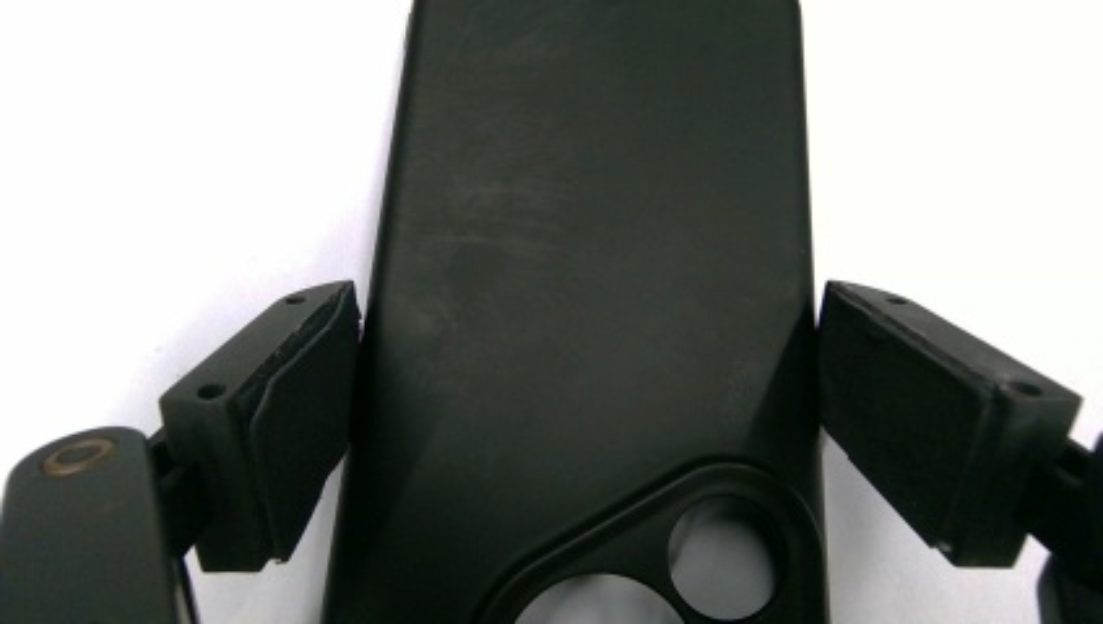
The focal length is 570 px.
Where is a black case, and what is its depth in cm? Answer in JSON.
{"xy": [586, 378], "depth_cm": 8.6}
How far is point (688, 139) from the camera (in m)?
0.10
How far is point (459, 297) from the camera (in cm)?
8.9
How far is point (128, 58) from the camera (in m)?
0.12
